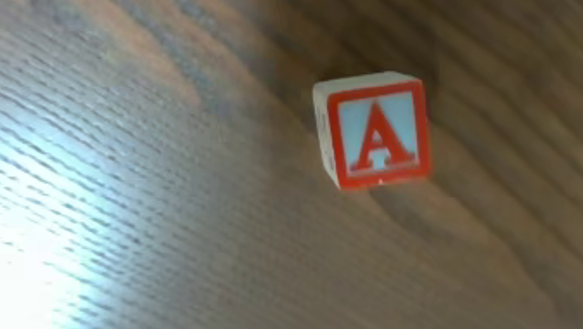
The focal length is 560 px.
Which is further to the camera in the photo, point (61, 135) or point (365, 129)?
point (61, 135)

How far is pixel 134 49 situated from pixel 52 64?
0.025 metres

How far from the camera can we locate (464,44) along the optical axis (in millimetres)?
193

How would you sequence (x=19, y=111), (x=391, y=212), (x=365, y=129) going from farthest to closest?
(x=391, y=212) > (x=19, y=111) > (x=365, y=129)

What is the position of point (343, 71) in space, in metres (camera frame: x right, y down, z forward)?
(0.018, -0.031, 0.191)

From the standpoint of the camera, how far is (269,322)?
0.688ft

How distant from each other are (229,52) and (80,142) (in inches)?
2.23

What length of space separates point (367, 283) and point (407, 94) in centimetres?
8.0

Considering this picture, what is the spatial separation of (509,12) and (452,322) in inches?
4.69

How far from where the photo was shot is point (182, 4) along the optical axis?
0.181 m

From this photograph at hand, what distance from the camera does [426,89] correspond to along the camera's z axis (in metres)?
0.195

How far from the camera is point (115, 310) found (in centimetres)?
20.3

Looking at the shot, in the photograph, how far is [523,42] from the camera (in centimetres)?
19.4

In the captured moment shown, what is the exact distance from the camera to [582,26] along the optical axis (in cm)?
19.5

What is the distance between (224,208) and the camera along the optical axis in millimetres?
198

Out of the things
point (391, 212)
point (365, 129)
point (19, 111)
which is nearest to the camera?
point (365, 129)

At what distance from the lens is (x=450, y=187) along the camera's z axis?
204 mm

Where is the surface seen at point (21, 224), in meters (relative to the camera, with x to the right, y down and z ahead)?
(-0.089, 0.020, 0.192)

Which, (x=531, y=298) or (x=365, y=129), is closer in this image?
(x=365, y=129)

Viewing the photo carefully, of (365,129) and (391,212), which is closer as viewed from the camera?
(365,129)

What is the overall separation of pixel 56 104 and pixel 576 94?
0.181m

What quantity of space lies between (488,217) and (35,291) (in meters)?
0.165

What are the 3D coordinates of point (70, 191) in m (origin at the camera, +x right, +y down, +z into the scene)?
(-0.073, 0.009, 0.192)
